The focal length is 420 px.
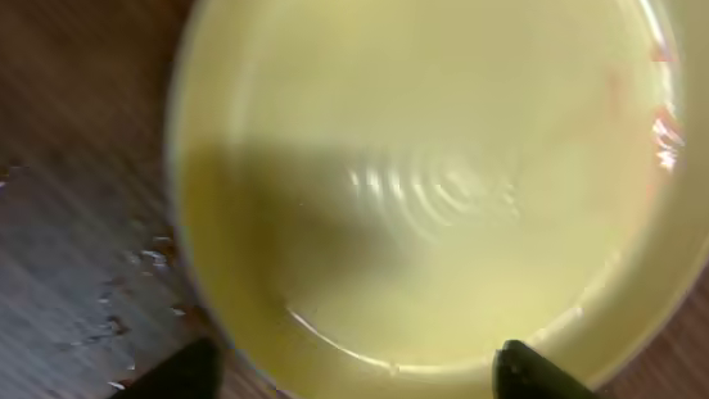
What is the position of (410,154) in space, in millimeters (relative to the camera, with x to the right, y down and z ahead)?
(18, -14, 135)

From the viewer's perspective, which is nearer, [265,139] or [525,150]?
[265,139]

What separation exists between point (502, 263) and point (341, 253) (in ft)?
0.201

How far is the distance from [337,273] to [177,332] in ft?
0.176

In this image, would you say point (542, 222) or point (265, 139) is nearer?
point (265, 139)

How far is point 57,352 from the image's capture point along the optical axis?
0.123 m

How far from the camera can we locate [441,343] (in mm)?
151

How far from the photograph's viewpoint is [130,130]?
4.59 inches

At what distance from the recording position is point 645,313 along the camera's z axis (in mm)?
159

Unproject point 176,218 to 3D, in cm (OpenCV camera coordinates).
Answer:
(-5.0, 0.5, 11.7)

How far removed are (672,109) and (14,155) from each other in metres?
0.212

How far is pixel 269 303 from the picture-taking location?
131 mm

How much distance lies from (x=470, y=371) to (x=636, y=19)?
0.450ft

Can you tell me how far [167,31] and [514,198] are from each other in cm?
12.1

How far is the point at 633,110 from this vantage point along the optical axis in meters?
0.150

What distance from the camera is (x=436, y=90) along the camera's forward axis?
0.132 m

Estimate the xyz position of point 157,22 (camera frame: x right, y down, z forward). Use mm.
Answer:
(-53, -47, 113)

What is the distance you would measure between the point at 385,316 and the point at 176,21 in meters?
0.110

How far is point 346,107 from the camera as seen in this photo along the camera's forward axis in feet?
0.413

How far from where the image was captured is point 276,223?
0.128 metres

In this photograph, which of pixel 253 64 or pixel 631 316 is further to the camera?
pixel 631 316
